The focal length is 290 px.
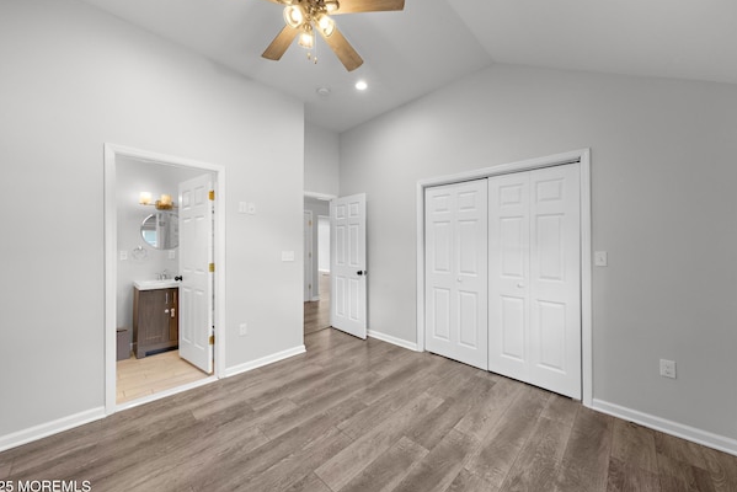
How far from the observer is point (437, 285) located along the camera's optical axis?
346cm

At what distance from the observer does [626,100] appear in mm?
2258

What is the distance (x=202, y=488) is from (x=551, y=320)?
9.41ft

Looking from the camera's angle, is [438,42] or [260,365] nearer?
[438,42]

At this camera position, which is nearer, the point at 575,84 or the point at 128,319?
the point at 575,84

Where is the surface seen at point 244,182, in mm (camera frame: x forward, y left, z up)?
(2999, 1316, 668)

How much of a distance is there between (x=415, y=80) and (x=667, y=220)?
8.40ft

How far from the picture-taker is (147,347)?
3.40 meters

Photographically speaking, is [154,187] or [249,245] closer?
[249,245]

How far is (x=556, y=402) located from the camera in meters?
2.45

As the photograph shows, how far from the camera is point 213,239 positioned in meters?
2.85

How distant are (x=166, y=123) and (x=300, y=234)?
1685mm

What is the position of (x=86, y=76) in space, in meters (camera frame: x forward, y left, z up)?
(2.12, 2.13, 1.28)

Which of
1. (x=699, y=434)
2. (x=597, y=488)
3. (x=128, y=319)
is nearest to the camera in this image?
(x=597, y=488)

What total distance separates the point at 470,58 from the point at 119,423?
14.2 ft

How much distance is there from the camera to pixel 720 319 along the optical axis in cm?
195

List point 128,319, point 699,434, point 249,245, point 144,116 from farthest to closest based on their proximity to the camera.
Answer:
point 128,319 > point 249,245 > point 144,116 > point 699,434

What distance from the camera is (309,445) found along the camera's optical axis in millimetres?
1869

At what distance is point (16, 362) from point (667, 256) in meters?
4.54

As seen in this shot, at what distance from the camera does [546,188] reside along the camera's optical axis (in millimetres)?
2667

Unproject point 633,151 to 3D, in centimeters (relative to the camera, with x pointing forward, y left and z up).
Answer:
(223, -200, 71)

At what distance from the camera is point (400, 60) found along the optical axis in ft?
9.38

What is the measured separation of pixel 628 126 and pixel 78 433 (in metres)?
4.62
